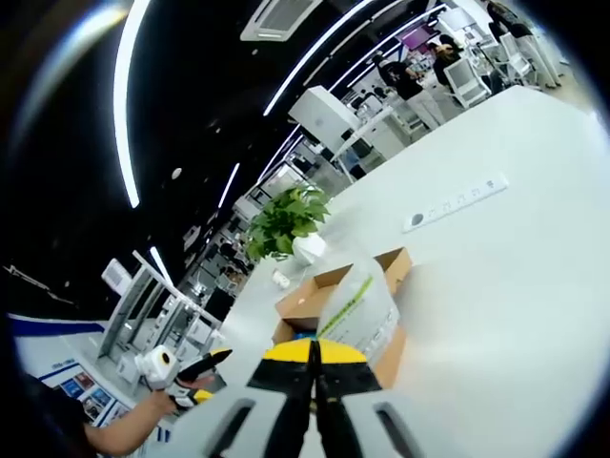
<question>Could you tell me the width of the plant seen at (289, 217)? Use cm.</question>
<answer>16.4</answer>
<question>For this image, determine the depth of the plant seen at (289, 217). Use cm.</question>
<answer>71.4</answer>
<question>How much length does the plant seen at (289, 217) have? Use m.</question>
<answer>0.365</answer>
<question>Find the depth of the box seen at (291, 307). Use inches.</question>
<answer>19.8</answer>
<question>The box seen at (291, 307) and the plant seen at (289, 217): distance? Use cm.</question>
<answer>33.9</answer>
